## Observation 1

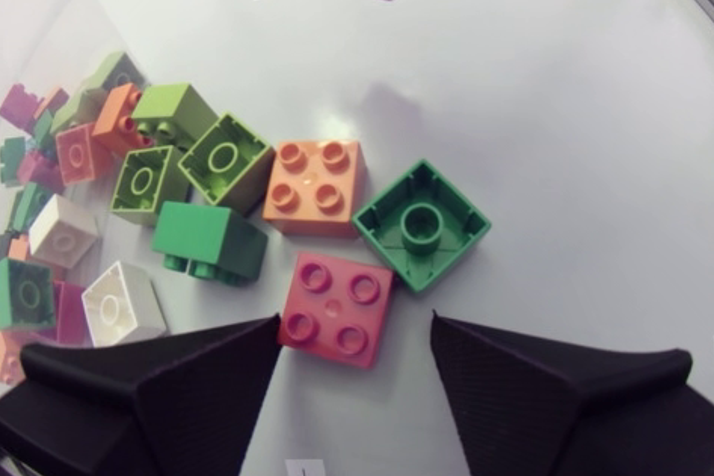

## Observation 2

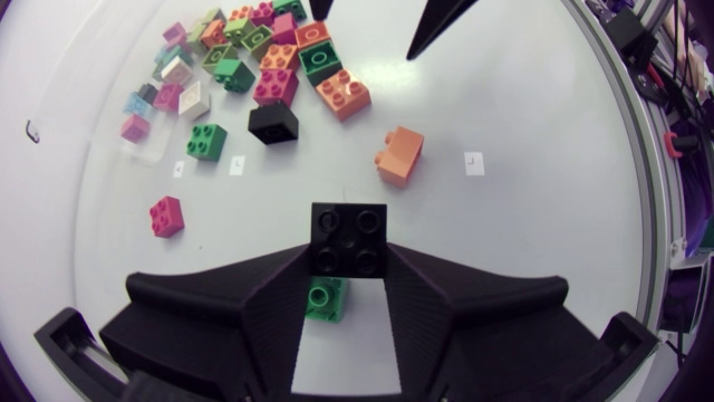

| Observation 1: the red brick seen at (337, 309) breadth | 3.2 centimeters. |
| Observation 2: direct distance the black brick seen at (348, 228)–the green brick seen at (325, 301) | 7.4 centimeters. |
